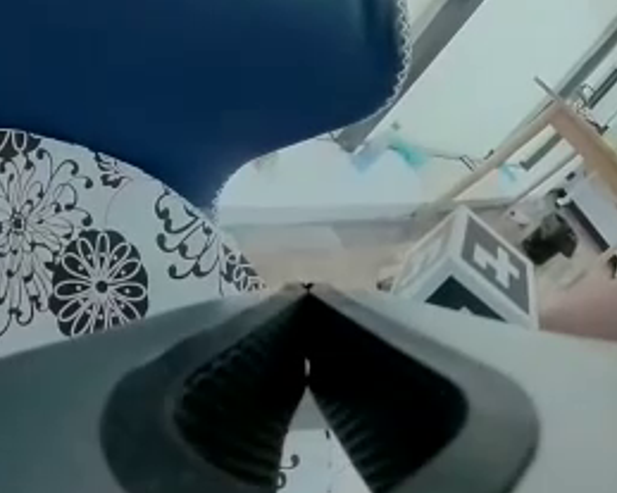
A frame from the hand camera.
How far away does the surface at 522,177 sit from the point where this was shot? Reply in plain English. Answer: It's about 2.27 m away.
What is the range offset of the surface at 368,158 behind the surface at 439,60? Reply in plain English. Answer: 0.37 m farther.
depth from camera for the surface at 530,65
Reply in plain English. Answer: About 1.39 m from the camera.
